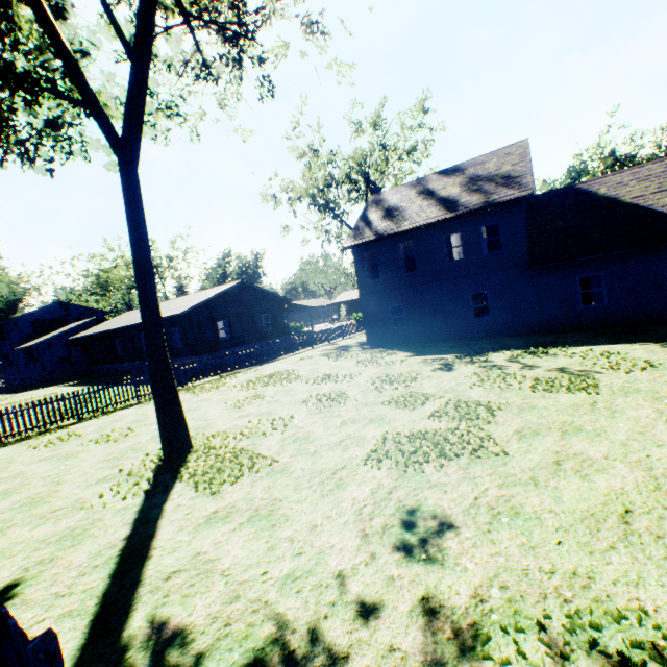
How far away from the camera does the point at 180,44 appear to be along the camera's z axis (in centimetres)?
1188

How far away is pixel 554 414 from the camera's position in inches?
274

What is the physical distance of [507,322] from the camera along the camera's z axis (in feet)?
59.8

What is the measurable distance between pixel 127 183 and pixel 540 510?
386 inches

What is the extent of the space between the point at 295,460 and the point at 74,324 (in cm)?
4695

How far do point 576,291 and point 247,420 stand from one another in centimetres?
1649

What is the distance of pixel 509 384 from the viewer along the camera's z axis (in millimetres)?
9344

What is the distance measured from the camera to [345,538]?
4270 millimetres

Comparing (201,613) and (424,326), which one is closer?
(201,613)

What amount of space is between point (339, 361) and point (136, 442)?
11.0m

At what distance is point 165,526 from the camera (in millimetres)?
5211

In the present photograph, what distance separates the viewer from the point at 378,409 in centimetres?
920

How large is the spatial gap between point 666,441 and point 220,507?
7221mm

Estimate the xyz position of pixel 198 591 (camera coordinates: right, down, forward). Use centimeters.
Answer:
(-154, 294, 380)

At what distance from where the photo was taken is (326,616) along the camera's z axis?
3223 mm

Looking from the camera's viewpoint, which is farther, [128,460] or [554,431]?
[128,460]

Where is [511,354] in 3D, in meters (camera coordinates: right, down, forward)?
(6.92, 0.83, 12.98)

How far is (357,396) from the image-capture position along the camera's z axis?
10820 mm

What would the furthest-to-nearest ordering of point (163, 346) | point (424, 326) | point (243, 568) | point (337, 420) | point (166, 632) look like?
point (424, 326) → point (337, 420) → point (163, 346) → point (243, 568) → point (166, 632)

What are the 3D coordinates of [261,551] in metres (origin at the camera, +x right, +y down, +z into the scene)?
(-0.93, 2.80, 4.28)

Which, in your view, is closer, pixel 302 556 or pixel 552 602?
pixel 552 602

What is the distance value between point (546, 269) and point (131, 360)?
33951 millimetres

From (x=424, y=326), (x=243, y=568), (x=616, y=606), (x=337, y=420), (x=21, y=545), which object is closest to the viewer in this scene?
(x=616, y=606)
